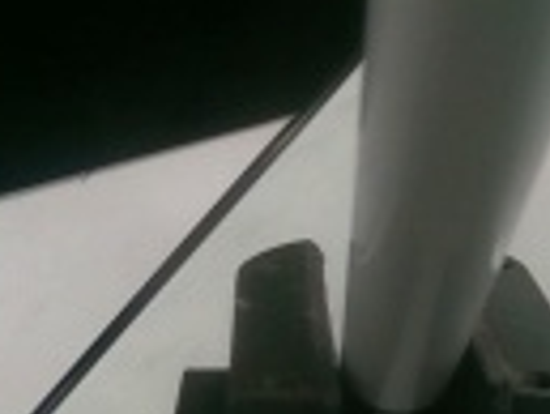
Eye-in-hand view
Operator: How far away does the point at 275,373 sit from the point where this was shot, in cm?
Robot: The camera is 8.1 cm from the point at 275,373.
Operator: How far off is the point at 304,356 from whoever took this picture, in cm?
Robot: Close to 8.4 cm.
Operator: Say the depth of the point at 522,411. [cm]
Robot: About 7.5 cm from the camera.
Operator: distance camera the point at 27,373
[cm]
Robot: Approximately 29.3 cm.
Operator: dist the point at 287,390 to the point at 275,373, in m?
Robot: Looks like 0.003 m.
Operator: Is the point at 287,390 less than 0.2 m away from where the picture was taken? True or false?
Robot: true
